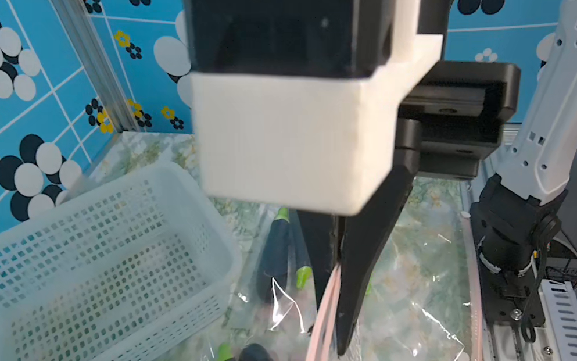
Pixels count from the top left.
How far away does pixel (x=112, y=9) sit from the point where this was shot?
81.2cm
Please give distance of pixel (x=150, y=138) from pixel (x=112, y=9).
24.0cm
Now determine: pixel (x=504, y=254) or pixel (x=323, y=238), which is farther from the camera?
Pixel (x=504, y=254)
